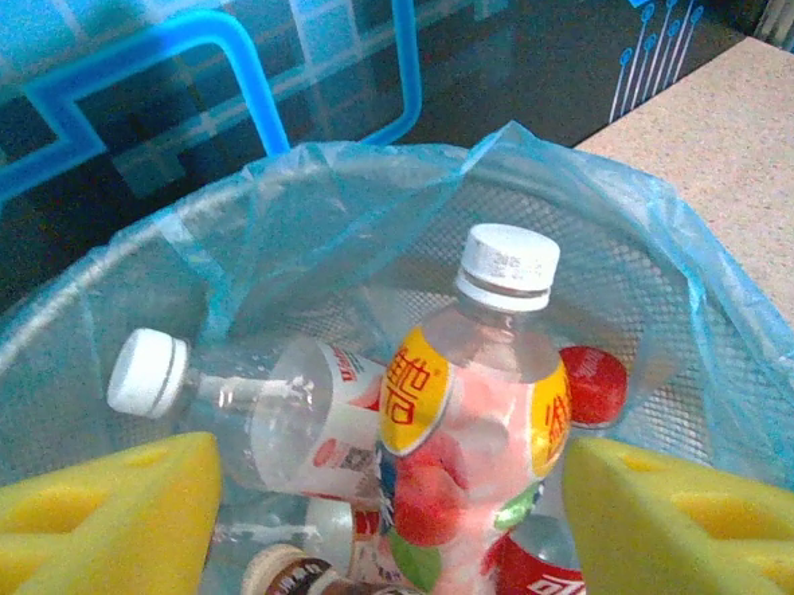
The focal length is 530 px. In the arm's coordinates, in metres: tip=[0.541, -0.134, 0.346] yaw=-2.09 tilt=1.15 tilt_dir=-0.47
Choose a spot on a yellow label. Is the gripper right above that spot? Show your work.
Yellow label: pixel (415, 387)
Going straight down, the gripper lands at: (427, 570)
Gap right in the picture ≈ 0.001 m
Gap up in the picture ≈ 0.045 m
Picture right, in the arm's axes = (cos(yaw), sin(yaw)) = (cos(-2.09), sin(-2.09)) = (-0.496, -0.868)
Picture up, in the arm's axes = (-sin(yaw), cos(yaw)) = (0.868, -0.496)
Move = gap right · picture right + gap up · picture up = 0.001 · (-0.496, -0.868) + 0.045 · (0.868, -0.496) = (0.039, -0.023) m
Target = tip + move = (0.541, -0.134) + (0.039, -0.023) = (0.580, -0.157) m
Length of the move = √(0.039² + (-0.023)²) = 0.045 m
Lined up (within 0.02 m)? 0.045 ≥ 0.02, so no
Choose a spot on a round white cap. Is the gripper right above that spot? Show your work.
Round white cap: pixel (149, 367)
Going straight down, the gripper lands at: (427, 570)
Gap right in the picture ≈ -0.096 m
Gap up in the picture ≈ 0.059 m
Picture right, in the arm's axes = (cos(yaw), sin(yaw)) = (cos(-2.09), sin(-2.09)) = (-0.496, -0.868)
Picture up, in the arm's axes = (-sin(yaw), cos(yaw)) = (0.868, -0.496)
Move = gap right · picture right + gap up · picture up = -0.096 · (-0.496, -0.868) + 0.059 · (0.868, -0.496) = (0.099, 0.054) m
Target = tip + move = (0.541, -0.134) + (0.099, 0.054) = (0.640, -0.080) m
Length of the move = √(0.099² + 0.054²) = 0.113 m
Lined up (within 0.02 m)? 0.113 ≥ 0.02, so no
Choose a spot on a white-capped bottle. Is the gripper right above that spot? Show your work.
White-capped bottle: pixel (288, 406)
Going straight down, the gripper lands at: (427, 570)
Gap right in the picture ≈ -0.053 m
Gap up in the picture ≈ 0.056 m
Picture right, in the arm's axes = (cos(yaw), sin(yaw)) = (cos(-2.09), sin(-2.09)) = (-0.496, -0.868)
Picture up, in the arm's axes = (-sin(yaw), cos(yaw)) = (0.868, -0.496)
Move = gap right · picture right + gap up · picture up = -0.053 · (-0.496, -0.868) + 0.056 · (0.868, -0.496) = (0.075, 0.018) m
Target = tip + move = (0.541, -0.134) + (0.075, 0.018) = (0.616, -0.116) m
Length of the move = √(0.075² + 0.018²) = 0.077 m
Lined up (within 0.02 m)? 0.077 ≥ 0.02, so no
